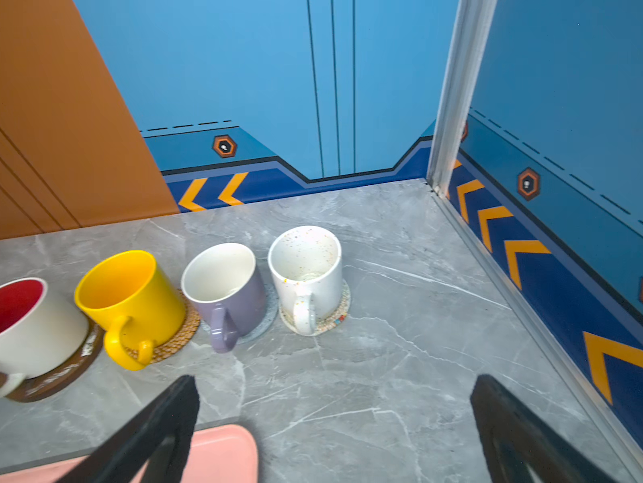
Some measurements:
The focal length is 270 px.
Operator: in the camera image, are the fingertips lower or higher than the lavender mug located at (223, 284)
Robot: lower
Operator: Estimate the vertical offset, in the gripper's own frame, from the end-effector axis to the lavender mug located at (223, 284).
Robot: 14.8 centimeters down
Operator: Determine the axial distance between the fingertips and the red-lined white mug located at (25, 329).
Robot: roughly 16.1 centimeters
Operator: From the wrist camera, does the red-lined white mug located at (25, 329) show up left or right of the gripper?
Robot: left
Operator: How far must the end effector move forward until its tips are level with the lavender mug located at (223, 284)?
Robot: roughly 25.7 centimeters
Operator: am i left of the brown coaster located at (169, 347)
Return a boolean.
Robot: false
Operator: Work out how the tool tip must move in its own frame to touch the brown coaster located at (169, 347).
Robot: 22.0 centimeters to the left / 19.9 centimeters down / 19.7 centimeters forward
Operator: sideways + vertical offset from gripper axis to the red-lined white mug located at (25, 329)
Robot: 33.9 centimeters to the left / 13.2 centimeters down
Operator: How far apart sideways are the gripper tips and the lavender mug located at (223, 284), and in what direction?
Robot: 16.1 centimeters to the left
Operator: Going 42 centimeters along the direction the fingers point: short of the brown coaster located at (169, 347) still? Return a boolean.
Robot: false
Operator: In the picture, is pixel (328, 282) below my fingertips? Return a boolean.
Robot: false
